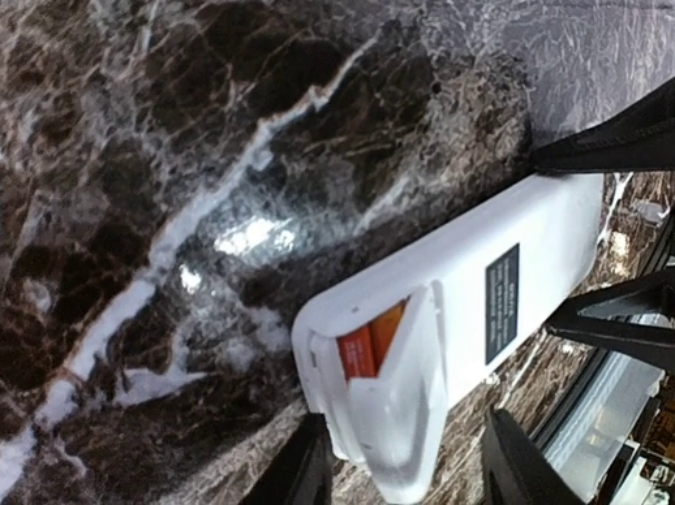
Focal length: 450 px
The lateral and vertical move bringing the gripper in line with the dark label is 26 mm to the right and 18 mm up.
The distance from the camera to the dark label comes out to 119 mm.
